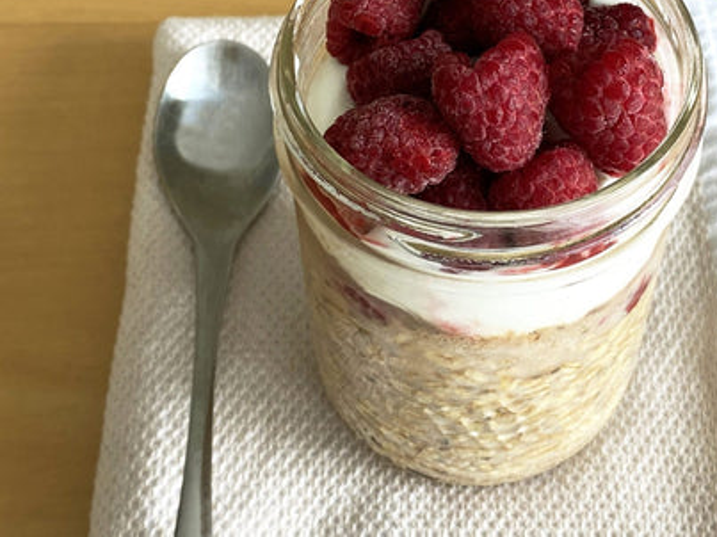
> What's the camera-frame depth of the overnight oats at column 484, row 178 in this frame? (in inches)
Approx. 12.2 inches.
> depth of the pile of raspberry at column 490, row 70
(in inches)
Approx. 11.7 inches.
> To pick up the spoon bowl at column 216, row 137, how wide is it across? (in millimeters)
Approx. 29 millimeters.
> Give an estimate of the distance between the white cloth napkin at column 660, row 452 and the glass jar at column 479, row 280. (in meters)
Approx. 0.094 meters.
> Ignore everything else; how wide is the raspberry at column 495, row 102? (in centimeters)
Approx. 2.2 centimeters.
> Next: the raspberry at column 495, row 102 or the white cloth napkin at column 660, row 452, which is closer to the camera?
The raspberry.
